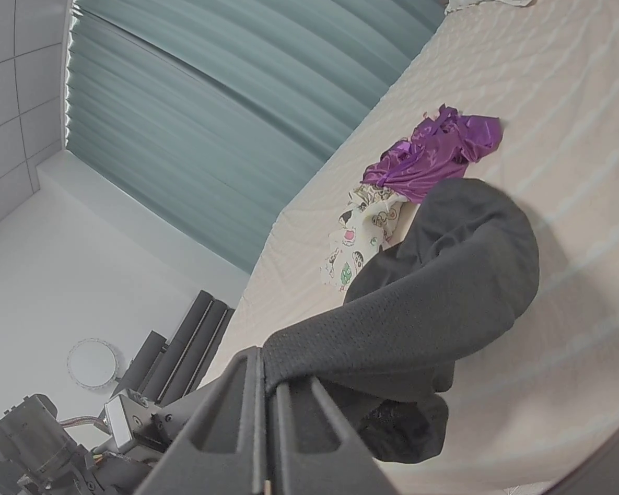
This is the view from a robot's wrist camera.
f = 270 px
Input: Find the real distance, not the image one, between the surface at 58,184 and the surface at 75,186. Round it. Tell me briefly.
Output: They're about 0.2 m apart.
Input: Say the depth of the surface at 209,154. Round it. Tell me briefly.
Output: The camera is 2.1 m from the surface at 209,154.
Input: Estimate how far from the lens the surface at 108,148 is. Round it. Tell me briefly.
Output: Around 2.2 m.
